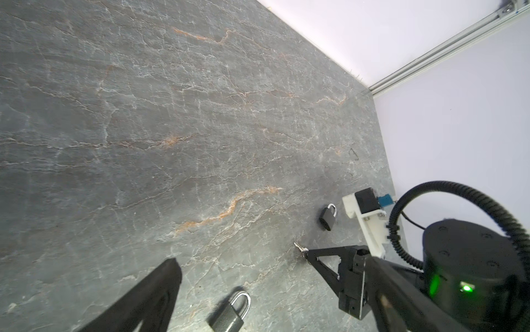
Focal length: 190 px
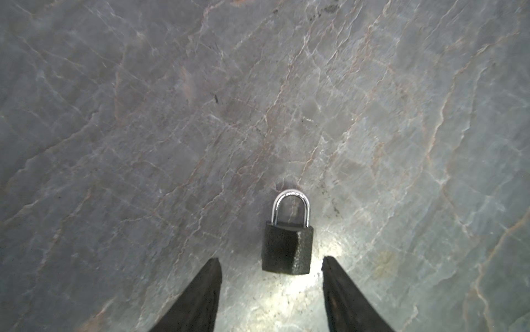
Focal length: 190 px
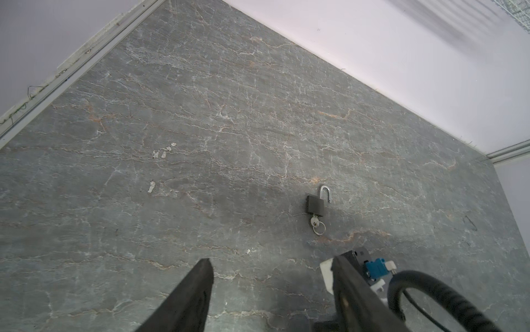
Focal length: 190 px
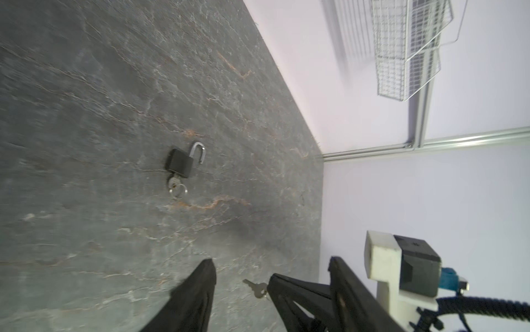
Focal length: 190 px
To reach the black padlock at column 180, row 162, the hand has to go left.
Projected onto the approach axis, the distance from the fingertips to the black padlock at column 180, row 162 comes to 16.7 cm.
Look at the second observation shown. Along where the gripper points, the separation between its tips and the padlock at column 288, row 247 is 2.2 cm.
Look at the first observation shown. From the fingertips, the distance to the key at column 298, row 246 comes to 24.2 cm.
